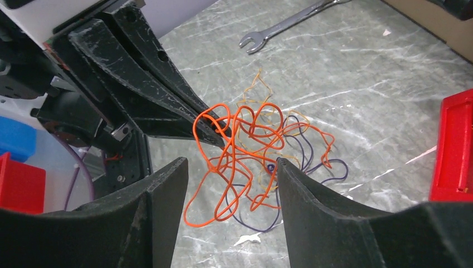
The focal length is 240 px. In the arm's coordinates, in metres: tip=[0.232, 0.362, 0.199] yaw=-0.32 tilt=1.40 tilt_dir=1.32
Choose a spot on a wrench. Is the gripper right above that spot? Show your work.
Wrench: pixel (256, 36)
Going straight down, the gripper lands at: (290, 217)
Offset right in the picture ≈ -0.027 m
Offset up in the picture ≈ 0.323 m
Picture right, in the arm's axes = (cos(yaw), sin(yaw)) = (cos(-0.32), sin(-0.32)) = (0.949, -0.315)
Picture up, in the arm's axes = (-sin(yaw), cos(yaw)) = (0.315, 0.949)
Move = offset right × picture right + offset up × picture up = -0.027 × (0.949, -0.315) + 0.323 × (0.315, 0.949) = (0.076, 0.315) m
Target = tip + move = (0.232, 0.362) + (0.076, 0.315) = (0.308, 0.677) m
Distance to move = √(0.076² + 0.315²) = 0.324 m
Lined up (within 0.02 m)? 0.324 ≥ 0.02, so no
